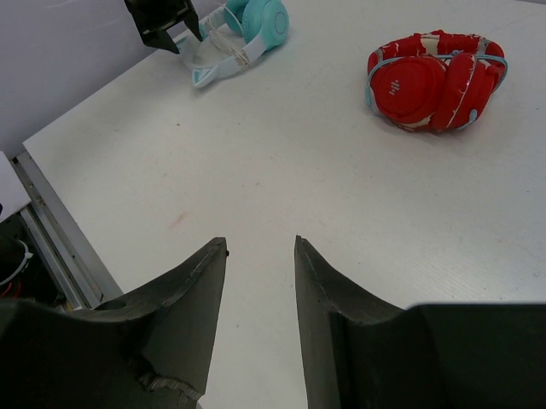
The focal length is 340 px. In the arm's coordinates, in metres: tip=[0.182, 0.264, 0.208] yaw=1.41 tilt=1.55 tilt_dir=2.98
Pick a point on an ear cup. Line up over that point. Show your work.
Ear cup: pixel (461, 68)
Going straight down, the gripper lands at: (317, 355)
Error right in the picture ≈ 0.183 m
Error up in the picture ≈ 0.250 m
Picture right, in the arm's axes = (cos(yaw), sin(yaw)) = (cos(1.41), sin(1.41)) = (0.160, 0.987)
Picture up, in the arm's axes = (-sin(yaw), cos(yaw)) = (-0.987, 0.160)
Move = error right × picture right + error up × picture up = 0.183 × (0.160, 0.987) + 0.250 × (-0.987, 0.160) = (-0.217, 0.221) m
New position = tip + move = (0.182, 0.264) + (-0.217, 0.221) = (-0.035, 0.485) m
Distance to move = √((-0.217)² + 0.221²) = 0.310 m
Lined up before the move (within 0.02 m)? 0.310 ≥ 0.02, so no
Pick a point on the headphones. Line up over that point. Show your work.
Headphones: pixel (432, 81)
Going straight down, the gripper lands at: (317, 355)
Error right in the picture ≈ 0.157 m
Error up in the picture ≈ 0.251 m
Picture right, in the arm's axes = (cos(yaw), sin(yaw)) = (cos(1.41), sin(1.41)) = (0.160, 0.987)
Picture up, in the arm's axes = (-sin(yaw), cos(yaw)) = (-0.987, 0.160)
Move = error right × picture right + error up × picture up = 0.157 × (0.160, 0.987) + 0.251 × (-0.987, 0.160) = (-0.223, 0.195) m
New position = tip + move = (0.182, 0.264) + (-0.223, 0.195) = (-0.041, 0.459) m
Distance to move = √((-0.223)² + 0.195²) = 0.296 m
Lined up before the move (within 0.02 m)? 0.296 ≥ 0.02, so no
